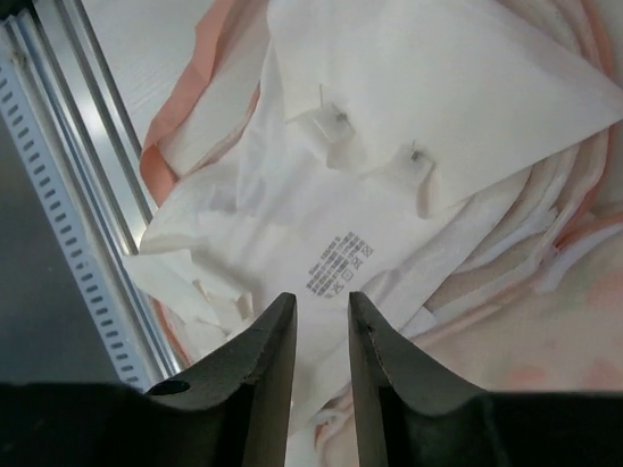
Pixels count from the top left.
Q1. What distance separates the spot at (446, 90) from the camera? (Unit: centimeters)
A1. 19 centimeters

Q2. 40 centimeters — is the surface at (302, 61) closer than that to the camera?
A2. yes

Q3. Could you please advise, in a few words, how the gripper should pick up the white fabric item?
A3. Pinch a raised fold gently.

Q4. Out of the surface at (297, 459) and the surface at (274, 56), which is closer in?
A4. the surface at (274, 56)

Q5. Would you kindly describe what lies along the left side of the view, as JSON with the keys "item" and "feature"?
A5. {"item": "metal strip or rail", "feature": "a row of evenly spaced holes or slots"}

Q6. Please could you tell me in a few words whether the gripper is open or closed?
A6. Slightly open, with a narrow gap.

